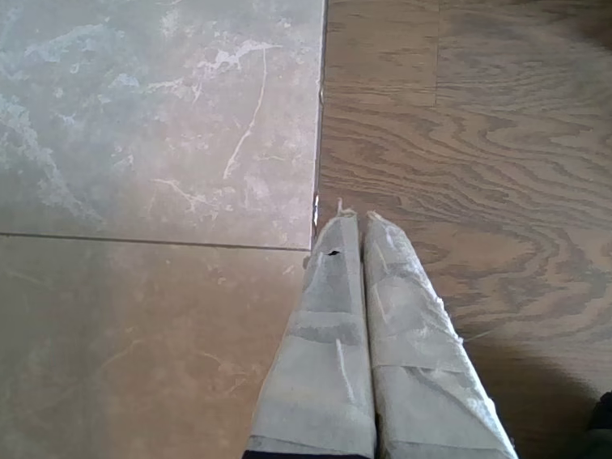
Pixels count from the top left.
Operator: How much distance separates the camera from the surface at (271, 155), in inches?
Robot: Roughly 24in.
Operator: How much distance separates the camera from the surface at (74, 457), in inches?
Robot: Roughly 23in.
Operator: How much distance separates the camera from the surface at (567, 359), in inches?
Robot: Roughly 23in.
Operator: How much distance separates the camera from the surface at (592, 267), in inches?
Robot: Roughly 23in.
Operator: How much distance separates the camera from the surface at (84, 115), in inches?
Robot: Roughly 24in.
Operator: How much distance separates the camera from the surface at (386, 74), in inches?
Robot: Roughly 24in.
